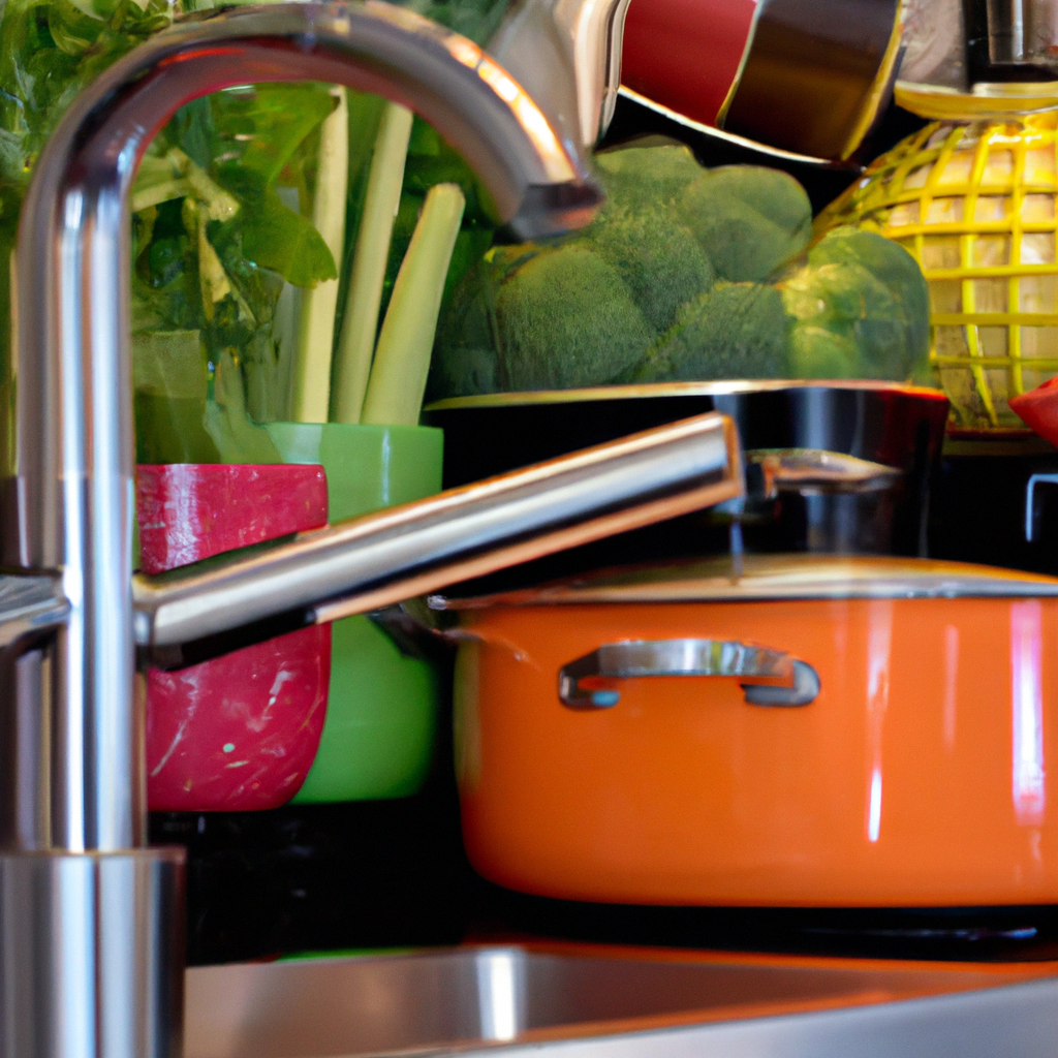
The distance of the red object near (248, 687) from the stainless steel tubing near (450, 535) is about 164 mm.
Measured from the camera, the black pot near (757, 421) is 742 mm away.
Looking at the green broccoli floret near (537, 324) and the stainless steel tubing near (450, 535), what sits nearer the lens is the stainless steel tubing.
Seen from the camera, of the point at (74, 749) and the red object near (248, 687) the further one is the red object near (248, 687).
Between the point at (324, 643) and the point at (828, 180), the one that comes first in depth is the point at (324, 643).
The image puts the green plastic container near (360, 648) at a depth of 772 mm.
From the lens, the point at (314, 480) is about 743 mm away.
